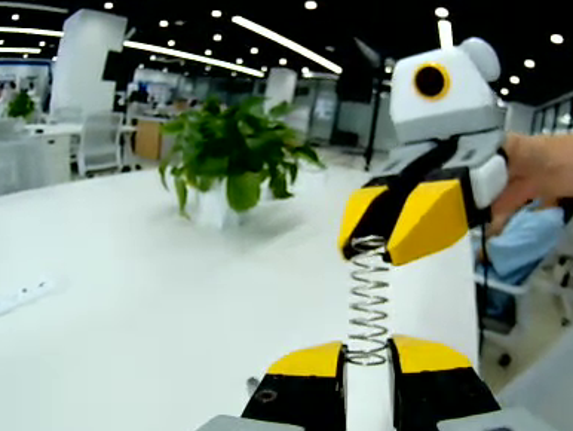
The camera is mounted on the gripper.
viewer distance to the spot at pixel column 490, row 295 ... 93.7 cm
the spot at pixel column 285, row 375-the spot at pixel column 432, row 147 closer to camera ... The spot at pixel column 285, row 375
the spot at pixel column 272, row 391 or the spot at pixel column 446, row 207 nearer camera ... The spot at pixel column 272, row 391
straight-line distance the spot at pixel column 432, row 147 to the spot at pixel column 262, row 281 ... 39.1 cm
